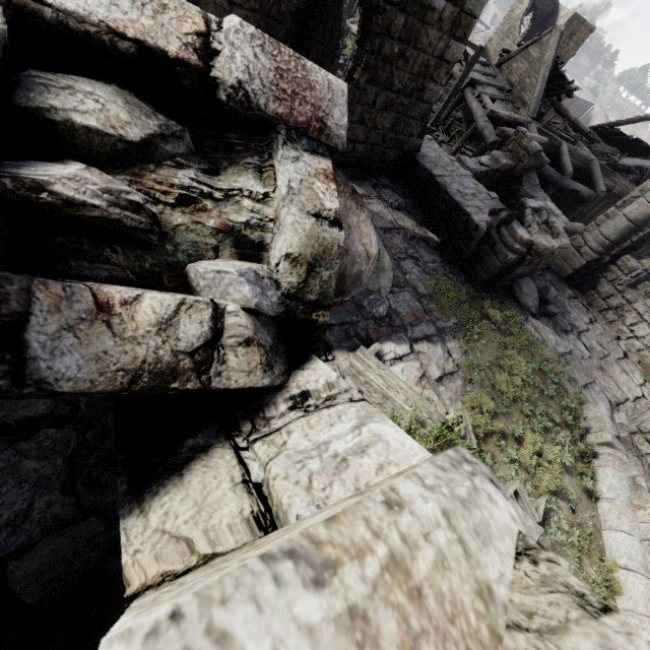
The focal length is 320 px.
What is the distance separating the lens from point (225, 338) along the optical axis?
3.37ft

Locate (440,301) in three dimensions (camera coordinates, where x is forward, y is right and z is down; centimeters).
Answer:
(806, 286, -59)

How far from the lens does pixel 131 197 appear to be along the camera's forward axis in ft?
3.06

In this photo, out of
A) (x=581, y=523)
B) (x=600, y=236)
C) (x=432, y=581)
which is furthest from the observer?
(x=600, y=236)

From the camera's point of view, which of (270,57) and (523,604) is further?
(270,57)

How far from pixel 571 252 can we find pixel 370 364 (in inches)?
398

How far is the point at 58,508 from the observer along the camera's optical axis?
342cm

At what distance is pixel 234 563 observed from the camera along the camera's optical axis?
21.8 inches

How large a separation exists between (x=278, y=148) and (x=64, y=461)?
13.9 feet

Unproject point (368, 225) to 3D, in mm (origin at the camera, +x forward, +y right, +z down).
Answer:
(1539, 204, -469)

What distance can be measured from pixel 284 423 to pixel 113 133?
1.04m

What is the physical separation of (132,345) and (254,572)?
638 mm

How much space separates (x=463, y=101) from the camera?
24.0 meters

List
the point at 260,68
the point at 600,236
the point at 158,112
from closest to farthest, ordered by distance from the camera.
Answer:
the point at 158,112 → the point at 260,68 → the point at 600,236

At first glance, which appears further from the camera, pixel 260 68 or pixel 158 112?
pixel 260 68

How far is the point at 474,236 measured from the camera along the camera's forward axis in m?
8.27

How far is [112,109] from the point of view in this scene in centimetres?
101

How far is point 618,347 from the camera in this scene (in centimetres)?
1054

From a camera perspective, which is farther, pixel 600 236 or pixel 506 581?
pixel 600 236

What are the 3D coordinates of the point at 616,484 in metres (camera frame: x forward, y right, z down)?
(6.44, 5.79, 3.17)

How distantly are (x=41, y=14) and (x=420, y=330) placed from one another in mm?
6992

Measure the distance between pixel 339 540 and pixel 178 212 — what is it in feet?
3.36

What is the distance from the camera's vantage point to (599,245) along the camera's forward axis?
35.3 feet
